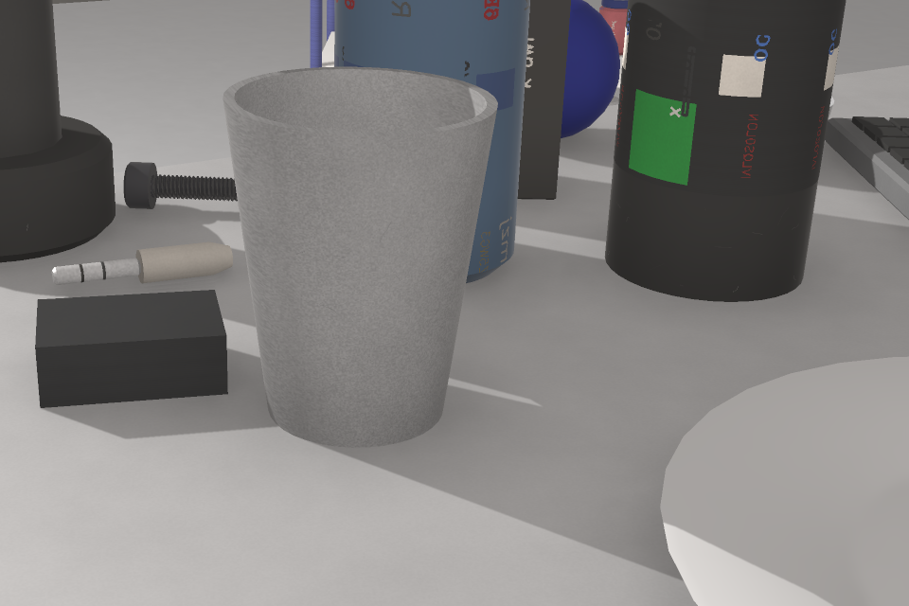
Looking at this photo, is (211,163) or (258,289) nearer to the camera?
(258,289)

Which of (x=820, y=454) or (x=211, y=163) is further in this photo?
(x=211, y=163)

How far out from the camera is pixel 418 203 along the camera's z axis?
1.137 feet

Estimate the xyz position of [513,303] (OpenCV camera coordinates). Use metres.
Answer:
(0.021, 0.000, 0.481)

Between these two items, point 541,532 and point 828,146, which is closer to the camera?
point 541,532

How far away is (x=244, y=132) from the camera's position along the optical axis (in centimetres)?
34.7

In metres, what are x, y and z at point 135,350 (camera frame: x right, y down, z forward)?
(-0.092, 0.014, 0.393)

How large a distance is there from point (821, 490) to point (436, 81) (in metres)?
0.16

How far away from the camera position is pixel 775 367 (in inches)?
17.33

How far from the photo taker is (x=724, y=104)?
46.4 cm

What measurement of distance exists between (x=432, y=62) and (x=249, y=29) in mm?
4225

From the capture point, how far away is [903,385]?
1.318 feet

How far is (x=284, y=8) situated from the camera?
16.096 feet

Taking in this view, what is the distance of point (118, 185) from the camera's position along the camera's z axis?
0.58 m

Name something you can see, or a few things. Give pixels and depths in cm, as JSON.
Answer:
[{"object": "bolt", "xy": [154, 187], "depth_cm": 55.1}, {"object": "plug", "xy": [153, 264], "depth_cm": 47.7}]

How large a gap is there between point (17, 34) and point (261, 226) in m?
0.18

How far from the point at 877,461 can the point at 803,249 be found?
0.481 ft

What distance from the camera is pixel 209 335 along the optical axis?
15.65 inches
